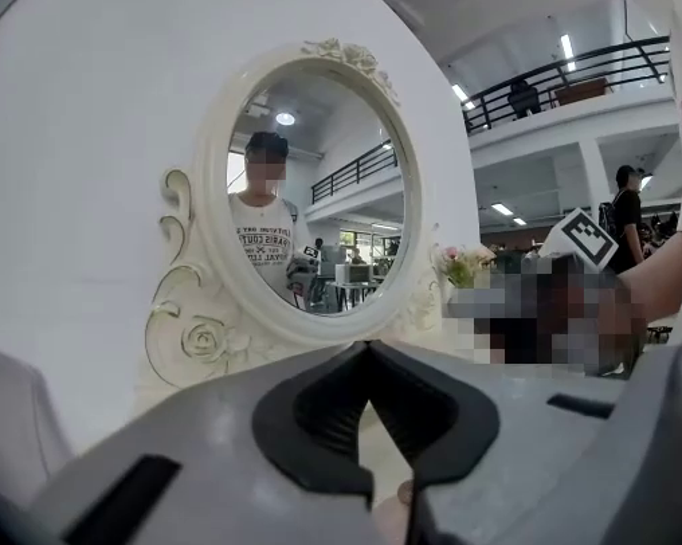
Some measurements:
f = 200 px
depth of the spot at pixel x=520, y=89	159.9 centimetres
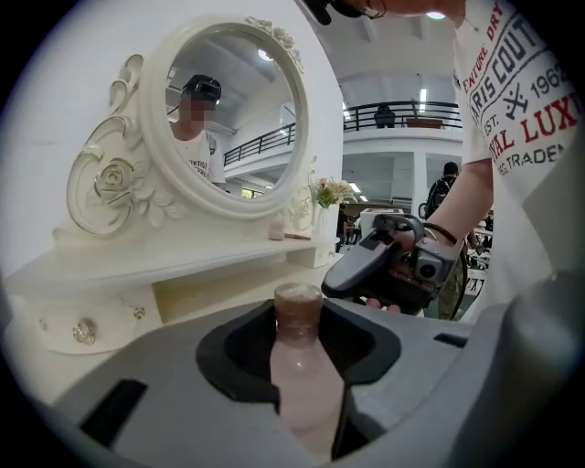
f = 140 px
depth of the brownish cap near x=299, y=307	8.1 centimetres
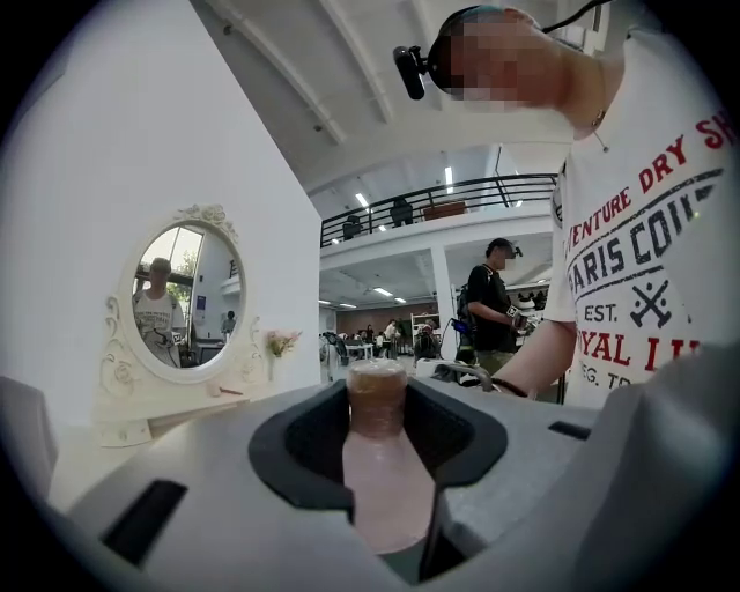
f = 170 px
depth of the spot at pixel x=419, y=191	336.2 centimetres
